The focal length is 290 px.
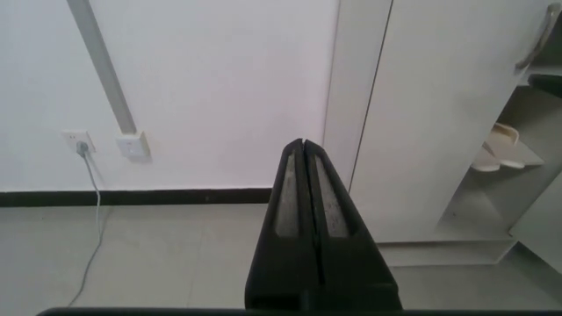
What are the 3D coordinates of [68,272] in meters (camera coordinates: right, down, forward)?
(-0.651, 0.344, 0.874)

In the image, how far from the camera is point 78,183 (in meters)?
0.977

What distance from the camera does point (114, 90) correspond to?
2.547 feet

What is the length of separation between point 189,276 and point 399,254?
0.675 meters

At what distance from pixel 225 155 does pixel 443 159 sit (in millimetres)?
627

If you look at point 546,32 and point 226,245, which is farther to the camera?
point 226,245

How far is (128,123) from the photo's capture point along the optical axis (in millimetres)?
837

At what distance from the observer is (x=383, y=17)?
0.432m

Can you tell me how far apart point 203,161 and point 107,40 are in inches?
16.82

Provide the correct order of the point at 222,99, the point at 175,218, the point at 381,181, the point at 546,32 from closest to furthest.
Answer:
the point at 546,32, the point at 381,181, the point at 222,99, the point at 175,218

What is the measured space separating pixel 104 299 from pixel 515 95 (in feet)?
4.371

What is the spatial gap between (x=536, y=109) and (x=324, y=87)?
0.567 metres

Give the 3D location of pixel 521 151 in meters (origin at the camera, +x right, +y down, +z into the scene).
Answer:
(0.657, -0.028, 0.755)

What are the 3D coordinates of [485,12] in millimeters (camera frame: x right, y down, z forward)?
(324, -233, 438)

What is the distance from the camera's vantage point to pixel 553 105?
70.3cm

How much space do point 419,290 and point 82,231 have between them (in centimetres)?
112.6

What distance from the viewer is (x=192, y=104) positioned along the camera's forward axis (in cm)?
82.7

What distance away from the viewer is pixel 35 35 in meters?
0.699

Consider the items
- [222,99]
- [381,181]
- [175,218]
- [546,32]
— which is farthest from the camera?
[175,218]

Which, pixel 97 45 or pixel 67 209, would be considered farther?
pixel 67 209

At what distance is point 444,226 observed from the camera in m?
0.856

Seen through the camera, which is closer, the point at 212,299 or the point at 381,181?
the point at 381,181

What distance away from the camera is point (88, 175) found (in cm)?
95.9
